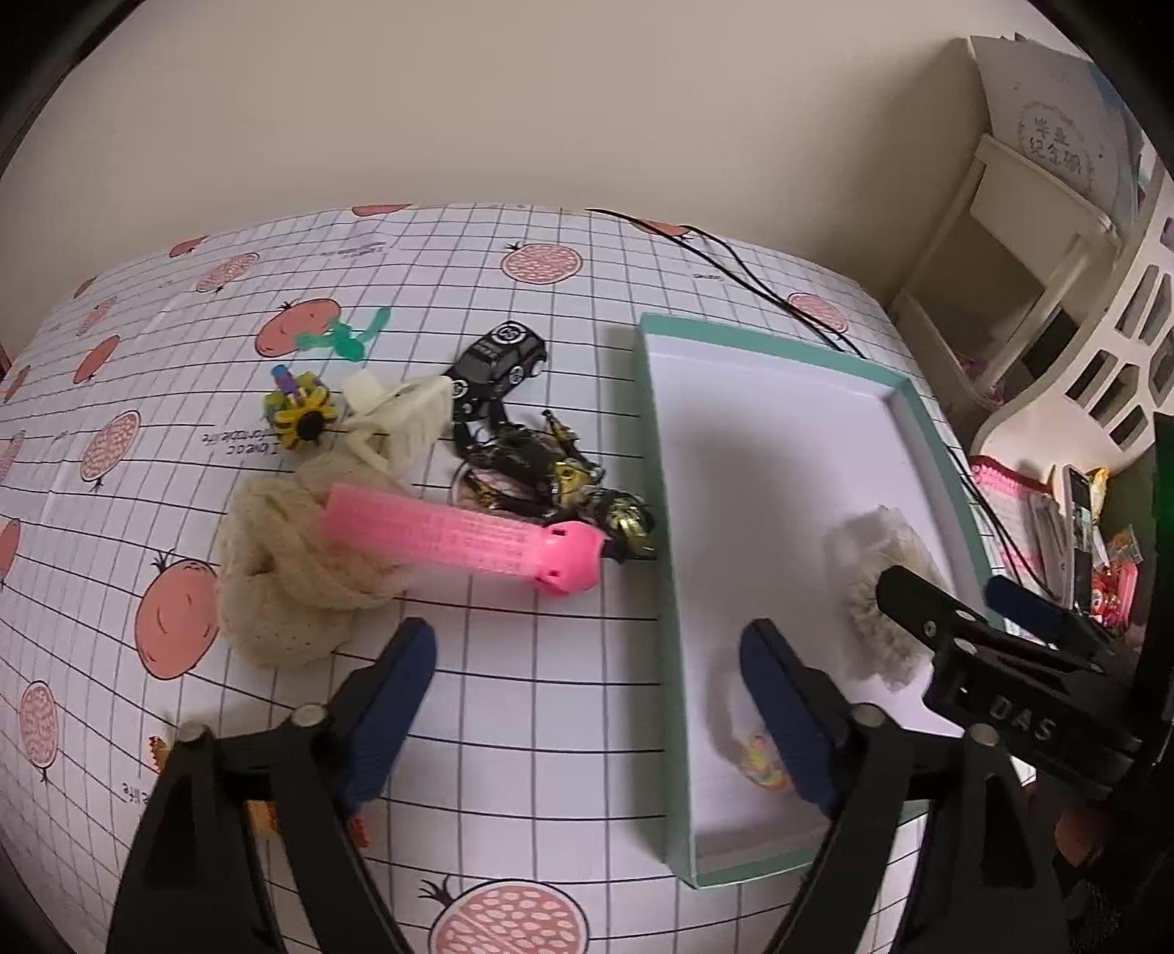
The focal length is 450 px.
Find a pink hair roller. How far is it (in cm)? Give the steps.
Position in the image: (470, 540)
Endpoints: (457, 569), (466, 509)
Size in pixels = sqrt((466 - 457)^2 + (569 - 509)^2) = 61 px
Real size ≈ 2.2 cm
Distance from the camera = focal length * real size / size in pixels = 450 * 2.2 / 61 = 16.2 cm
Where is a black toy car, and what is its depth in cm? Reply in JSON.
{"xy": [500, 364], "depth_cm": 22.7}
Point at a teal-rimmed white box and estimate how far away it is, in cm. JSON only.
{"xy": [661, 470], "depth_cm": 19.8}
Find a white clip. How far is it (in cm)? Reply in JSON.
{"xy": [397, 415], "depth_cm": 18.8}
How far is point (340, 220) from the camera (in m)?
0.34
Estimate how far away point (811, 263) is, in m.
0.46
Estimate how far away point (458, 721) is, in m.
0.16
